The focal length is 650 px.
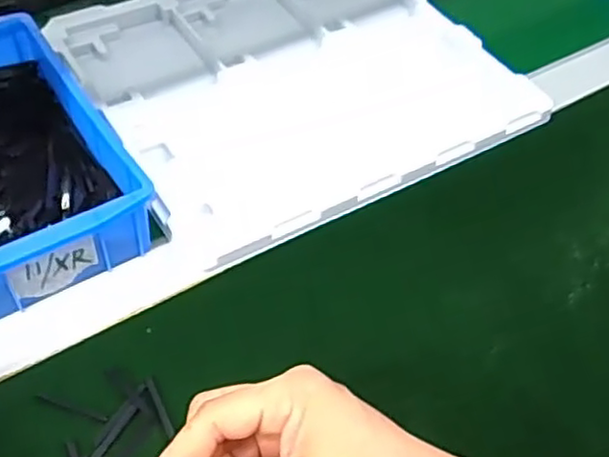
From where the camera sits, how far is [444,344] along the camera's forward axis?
40.3 centimetres

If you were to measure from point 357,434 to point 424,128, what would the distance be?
32.1 centimetres

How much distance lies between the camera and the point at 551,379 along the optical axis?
392 mm

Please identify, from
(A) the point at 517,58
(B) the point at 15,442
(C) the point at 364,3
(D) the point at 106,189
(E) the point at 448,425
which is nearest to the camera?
(B) the point at 15,442

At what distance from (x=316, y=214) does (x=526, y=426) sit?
188 millimetres

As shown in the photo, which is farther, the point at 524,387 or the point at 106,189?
the point at 106,189

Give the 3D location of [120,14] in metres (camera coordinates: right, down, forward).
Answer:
(-0.158, -0.178, 0.573)

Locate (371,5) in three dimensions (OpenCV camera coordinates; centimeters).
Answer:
(6.0, -20.1, 62.6)

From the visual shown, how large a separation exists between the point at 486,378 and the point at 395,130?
21.3cm

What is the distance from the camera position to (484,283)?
0.43 meters

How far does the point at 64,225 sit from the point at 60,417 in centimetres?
10.6

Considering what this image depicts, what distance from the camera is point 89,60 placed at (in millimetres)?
538

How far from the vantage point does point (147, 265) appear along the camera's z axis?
0.42 m

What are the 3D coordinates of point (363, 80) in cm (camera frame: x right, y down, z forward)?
(4.9, -12.1, 56.4)

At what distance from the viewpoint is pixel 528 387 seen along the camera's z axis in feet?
1.27

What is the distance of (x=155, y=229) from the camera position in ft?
1.43

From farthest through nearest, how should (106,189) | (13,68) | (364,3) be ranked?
(364,3) > (13,68) > (106,189)

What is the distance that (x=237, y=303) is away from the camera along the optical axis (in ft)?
1.32

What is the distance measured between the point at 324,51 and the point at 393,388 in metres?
0.31

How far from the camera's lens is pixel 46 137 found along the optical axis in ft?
1.51

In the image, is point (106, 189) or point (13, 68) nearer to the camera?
point (106, 189)

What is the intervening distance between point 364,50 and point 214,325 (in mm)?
304
